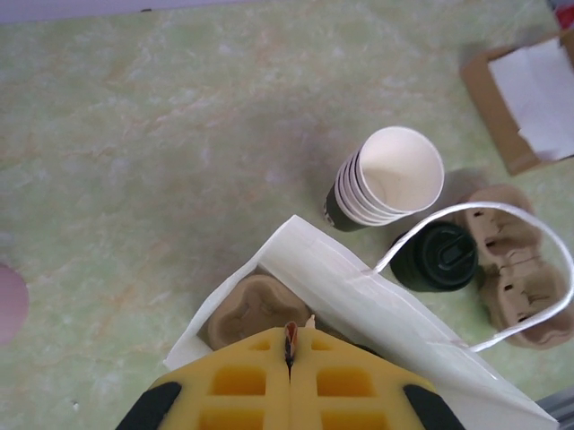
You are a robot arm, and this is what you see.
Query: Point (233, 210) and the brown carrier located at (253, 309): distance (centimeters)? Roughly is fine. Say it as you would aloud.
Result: Fourteen centimetres
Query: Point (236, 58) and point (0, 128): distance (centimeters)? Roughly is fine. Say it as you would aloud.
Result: Thirty-four centimetres
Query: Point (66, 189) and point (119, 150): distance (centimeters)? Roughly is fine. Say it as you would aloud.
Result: Eight centimetres
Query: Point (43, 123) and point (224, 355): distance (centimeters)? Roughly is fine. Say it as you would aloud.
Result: Fifty-three centimetres
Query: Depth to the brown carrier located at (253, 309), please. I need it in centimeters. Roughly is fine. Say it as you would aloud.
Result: Forty-four centimetres
